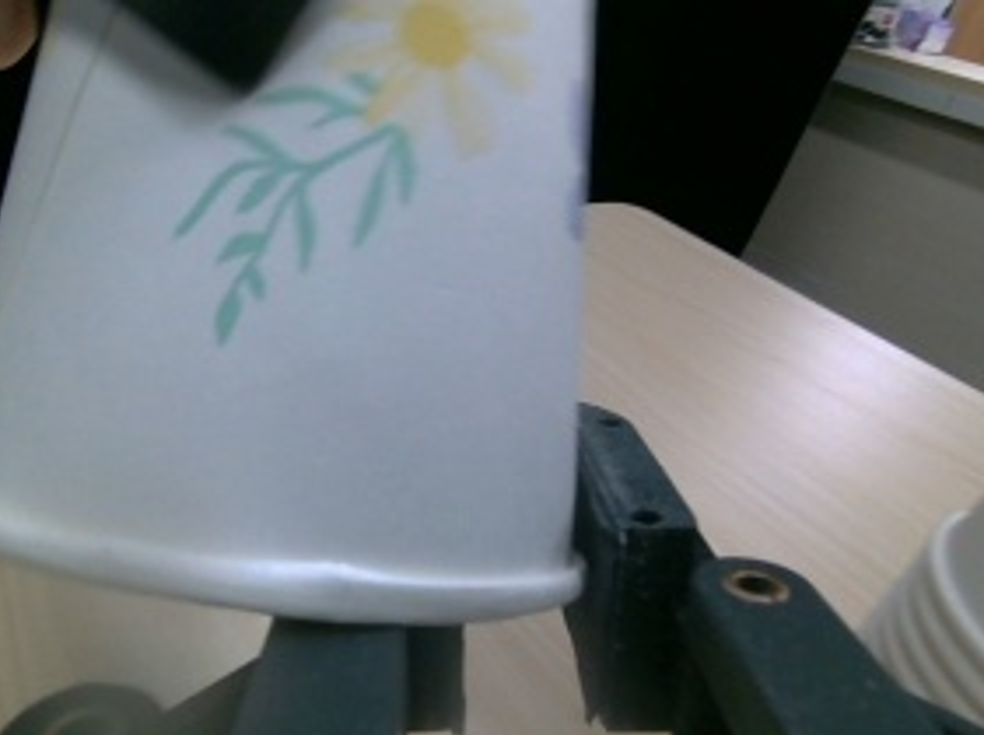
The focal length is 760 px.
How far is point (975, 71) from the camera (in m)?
1.142
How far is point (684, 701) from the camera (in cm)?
7.7
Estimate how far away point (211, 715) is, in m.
0.065
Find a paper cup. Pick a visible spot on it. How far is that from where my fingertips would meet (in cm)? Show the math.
Where the fingertips would meet: at (496, 463), depth ~ 11.2 cm
Paper cup: at (264, 428), depth ~ 6.9 cm
Ahead = object depth - fingertip depth = 6.9 - 11.2 = -4.3 cm
Right of the fingertips ~ -2.4 cm
Down from the fingertips ~ -0.6 cm
Total distance = sqrt(ahead**2 + right**2 + down**2) = sqrt((-4.3)**2 + (-2.4)**2 + (-0.6)**2) = 5.0 cm
